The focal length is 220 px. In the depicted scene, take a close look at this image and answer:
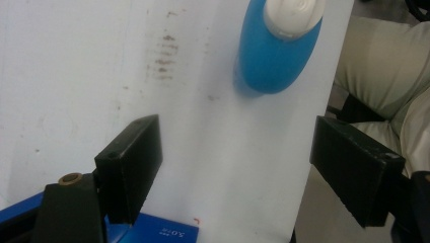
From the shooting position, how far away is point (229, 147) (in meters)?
0.321

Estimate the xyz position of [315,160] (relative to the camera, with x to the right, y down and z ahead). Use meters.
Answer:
(0.048, 0.019, 0.106)

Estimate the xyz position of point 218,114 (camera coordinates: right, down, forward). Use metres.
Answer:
(0.005, -0.010, 0.317)

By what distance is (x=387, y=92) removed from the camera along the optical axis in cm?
43.3

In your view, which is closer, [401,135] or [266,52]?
[266,52]

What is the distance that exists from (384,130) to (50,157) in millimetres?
635

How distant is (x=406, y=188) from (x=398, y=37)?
0.468 metres

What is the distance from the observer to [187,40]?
309 millimetres

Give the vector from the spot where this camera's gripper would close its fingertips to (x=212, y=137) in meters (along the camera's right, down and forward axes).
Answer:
(-0.014, 0.015, 0.207)

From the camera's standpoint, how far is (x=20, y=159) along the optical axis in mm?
339

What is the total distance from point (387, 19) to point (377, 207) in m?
1.014

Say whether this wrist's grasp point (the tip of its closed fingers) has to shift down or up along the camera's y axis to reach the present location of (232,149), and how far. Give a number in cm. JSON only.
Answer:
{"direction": "down", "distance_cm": 3.3}

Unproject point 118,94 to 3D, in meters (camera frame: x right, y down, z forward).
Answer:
(-0.142, -0.039, 0.321)

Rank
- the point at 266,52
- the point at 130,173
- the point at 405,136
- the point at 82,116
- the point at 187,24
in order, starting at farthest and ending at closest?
the point at 405,136 → the point at 82,116 → the point at 187,24 → the point at 266,52 → the point at 130,173

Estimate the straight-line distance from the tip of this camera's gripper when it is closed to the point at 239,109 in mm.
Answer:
205

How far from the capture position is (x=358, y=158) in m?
0.075

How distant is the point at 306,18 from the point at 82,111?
12.83 inches

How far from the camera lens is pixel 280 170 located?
321 millimetres

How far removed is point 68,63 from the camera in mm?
321

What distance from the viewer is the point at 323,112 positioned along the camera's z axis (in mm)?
311

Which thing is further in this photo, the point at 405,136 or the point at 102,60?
the point at 405,136

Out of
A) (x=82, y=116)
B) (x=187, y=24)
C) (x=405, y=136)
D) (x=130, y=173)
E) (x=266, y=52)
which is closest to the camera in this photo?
(x=130, y=173)

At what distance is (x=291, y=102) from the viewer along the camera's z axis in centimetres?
31.1

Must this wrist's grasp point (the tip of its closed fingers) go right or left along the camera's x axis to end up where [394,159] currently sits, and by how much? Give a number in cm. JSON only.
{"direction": "right", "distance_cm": 4.5}

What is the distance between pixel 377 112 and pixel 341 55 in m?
0.177

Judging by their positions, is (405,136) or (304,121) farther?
(405,136)
